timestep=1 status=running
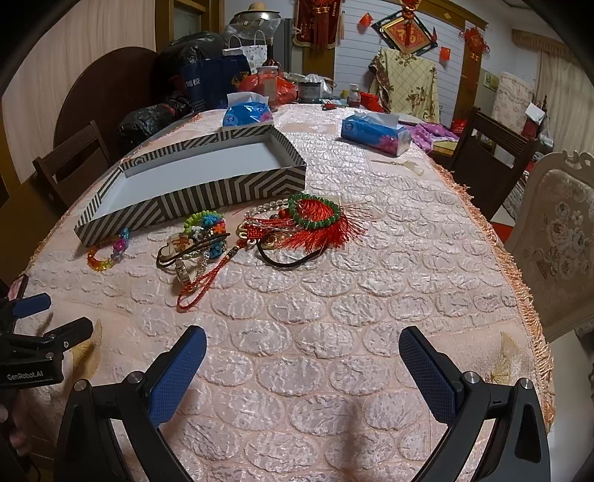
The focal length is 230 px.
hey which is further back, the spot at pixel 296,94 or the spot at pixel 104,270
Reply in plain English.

It would be the spot at pixel 296,94.

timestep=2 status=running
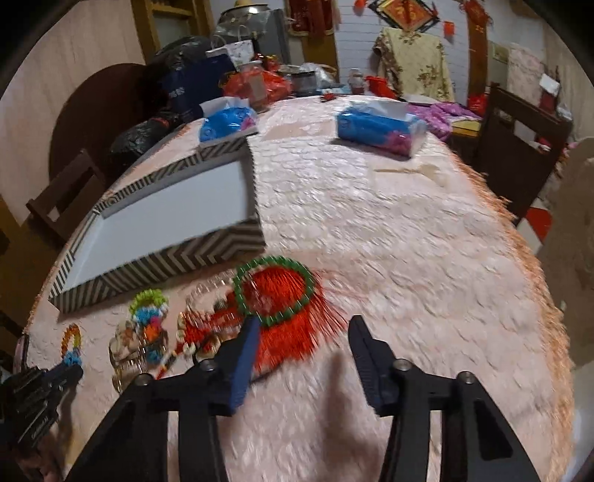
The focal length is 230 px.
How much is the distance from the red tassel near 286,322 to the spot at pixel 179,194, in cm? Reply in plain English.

Straight line: 27.3 centimeters.

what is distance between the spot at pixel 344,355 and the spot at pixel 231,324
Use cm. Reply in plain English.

Approximately 8.2 centimeters.

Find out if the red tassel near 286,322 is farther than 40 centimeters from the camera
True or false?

false

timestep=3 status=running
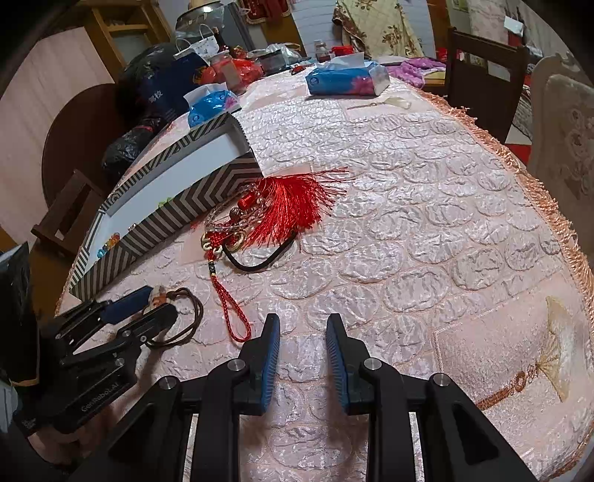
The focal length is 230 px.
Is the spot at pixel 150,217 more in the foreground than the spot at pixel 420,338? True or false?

false

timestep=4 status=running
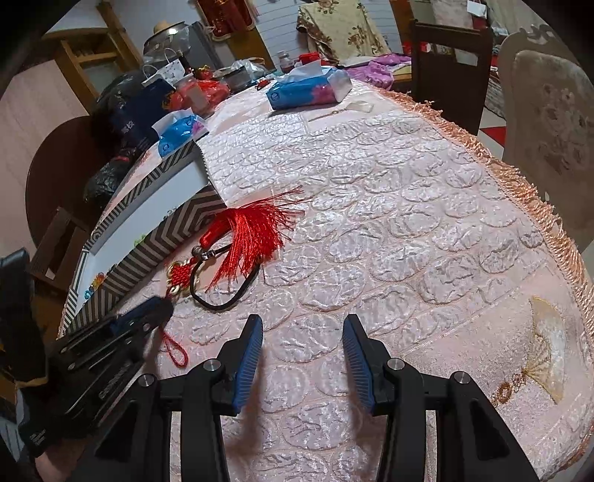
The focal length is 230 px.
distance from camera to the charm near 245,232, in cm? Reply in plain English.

Close to 19.2 centimeters.

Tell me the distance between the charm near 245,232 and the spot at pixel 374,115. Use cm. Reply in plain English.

Around 23.4 centimeters, point to point.

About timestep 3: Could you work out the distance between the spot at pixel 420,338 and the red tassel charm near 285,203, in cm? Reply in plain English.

Roughly 14.4 centimeters in a straight line.

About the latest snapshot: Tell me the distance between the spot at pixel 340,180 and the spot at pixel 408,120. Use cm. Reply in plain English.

Straight line: 14.5 centimeters.

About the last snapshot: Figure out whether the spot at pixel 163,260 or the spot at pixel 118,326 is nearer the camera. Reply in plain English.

The spot at pixel 118,326 is closer to the camera.

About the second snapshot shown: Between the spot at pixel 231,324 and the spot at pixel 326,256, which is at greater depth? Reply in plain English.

Farther: the spot at pixel 326,256

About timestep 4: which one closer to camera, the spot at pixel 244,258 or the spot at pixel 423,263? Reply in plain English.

The nearer one is the spot at pixel 423,263.

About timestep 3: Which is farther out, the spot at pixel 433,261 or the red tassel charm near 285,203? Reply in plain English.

The red tassel charm near 285,203 is the more distant one.

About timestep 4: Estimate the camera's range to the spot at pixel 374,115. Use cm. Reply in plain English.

It's roughly 24.9 centimeters from the lens.

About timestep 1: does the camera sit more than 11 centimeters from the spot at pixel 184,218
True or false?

true

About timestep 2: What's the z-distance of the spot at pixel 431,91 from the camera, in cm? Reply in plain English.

The depth is 176.4 centimeters.

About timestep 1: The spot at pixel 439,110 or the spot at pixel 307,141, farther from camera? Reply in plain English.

The spot at pixel 439,110.

